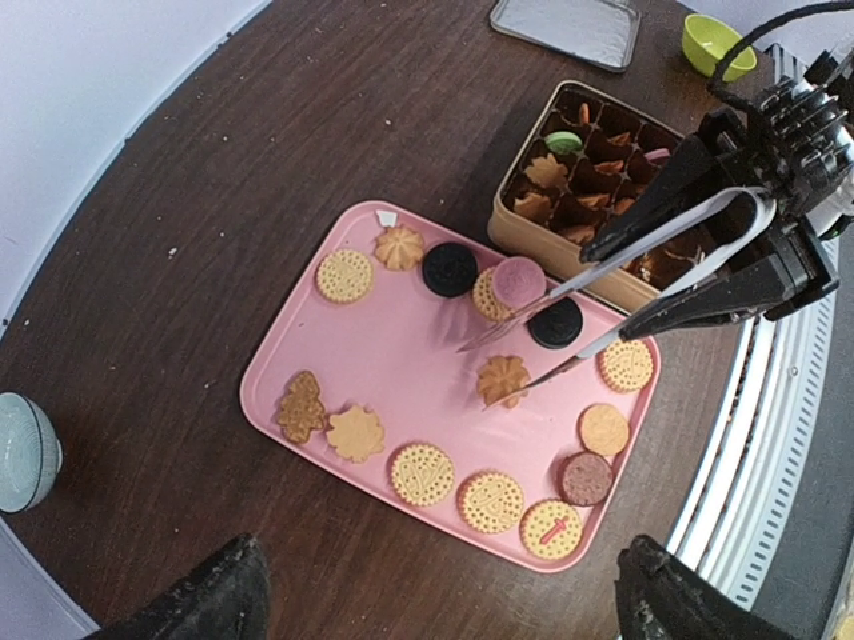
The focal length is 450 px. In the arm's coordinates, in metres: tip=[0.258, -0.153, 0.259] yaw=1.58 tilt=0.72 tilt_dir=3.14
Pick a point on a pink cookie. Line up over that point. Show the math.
Pink cookie: at (517, 279)
Where the gripper would land: (439, 496)
Gap right in the picture ≈ 0.062 m
Gap up in the picture ≈ 0.169 m
Picture right, in the arm's axes = (cos(yaw), sin(yaw)) = (cos(1.58), sin(1.58)) = (-0.009, 1.000)
Picture up, in the arm's axes = (-sin(yaw), cos(yaw)) = (-1.000, -0.009)
Move = gap right × picture right + gap up × picture up = 0.062 × (-0.009, 1.000) + 0.169 × (-1.000, -0.009) = (-0.170, 0.060) m
New position = tip + move = (0.258, -0.153) + (-0.170, 0.060) = (0.088, -0.093) m
Distance to move = √((-0.170)² + 0.060²) = 0.180 m
Lined up to begin with (within 0.02 m)? 0.180 ≥ 0.02, so no
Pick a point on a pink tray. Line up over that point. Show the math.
Pink tray: at (380, 354)
Where the gripper would land: (439, 496)
Gap right in the picture ≈ -0.048 m
Gap up in the picture ≈ 0.110 m
Picture right, in the arm's axes = (cos(yaw), sin(yaw)) = (cos(1.58), sin(1.58)) = (-0.009, 1.000)
Picture up, in the arm's axes = (-sin(yaw), cos(yaw)) = (-1.000, -0.009)
Move = gap right × picture right + gap up × picture up = -0.048 × (-0.009, 1.000) + 0.110 × (-1.000, -0.009) = (-0.110, -0.049) m
New position = tip + move = (0.258, -0.153) + (-0.110, -0.049) = (0.148, -0.202) m
Distance to move = √((-0.110)² + (-0.049)²) = 0.120 m
Lined up to begin with (within 0.02 m)? 0.120 ≥ 0.02, so no
